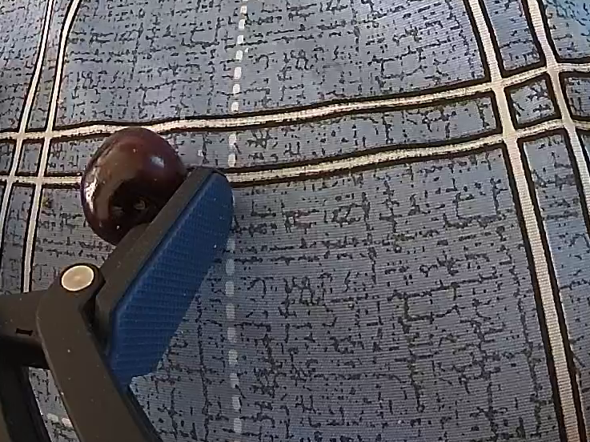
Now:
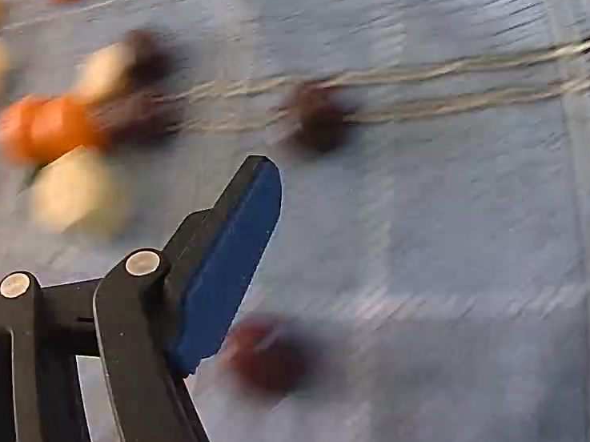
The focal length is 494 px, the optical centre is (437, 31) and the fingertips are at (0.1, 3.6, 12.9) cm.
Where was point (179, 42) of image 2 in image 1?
out of view
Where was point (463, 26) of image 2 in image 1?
[345, 48]
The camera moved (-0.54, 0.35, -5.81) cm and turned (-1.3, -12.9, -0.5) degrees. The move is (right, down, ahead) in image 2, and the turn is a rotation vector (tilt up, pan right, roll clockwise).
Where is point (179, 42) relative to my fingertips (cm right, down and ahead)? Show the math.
In image 1: out of view, so can't triangulate
Depth: about 23.0 cm
Right of the camera: about -13.3 cm
Down from the camera: about 0.5 cm
Offset = (right, down, depth) - fingertips = (-13.3, 0.5, 23.0) - (0.1, 3.6, 12.9) = (-13.4, -3.1, 10.1) cm
Is that point where the fingertips would close? no
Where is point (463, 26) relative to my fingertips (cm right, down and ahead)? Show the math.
In image 1: (345, 48)
Lens distortion: small
Corrected for the turn = (345, 48) rotated by (1.3, 12.9, 0.5) degrees = (457, 36)
Shift in y = 36 - 26 = 10 px
Pixels from centre = 36 - 31 = 5 px
Depth = (focal length * move down - pixels from centre * move ahead) / shift = (494 * 0.35 - 5 * (-5.81)) / 10 = (172.9 - (-29.05)) / 10 = 201.95 / 10 = 20.2 cm
Right of the camera = (x - centre x) * depth / focal length = (463 - 437) * 20.2 / 494 = 1.1 cm
Down from the camera = (y - centre y) * depth / focal length = (26 - 31) * 20.2 / 494 = -0.2 cm
Offset = (right, down, depth) - fingertips = (1.1, -0.2, 20.2) - (0.1, 3.6, 12.9) = (1.0, -3.8, 7.3) cm
Is that point where the fingertips would close? no
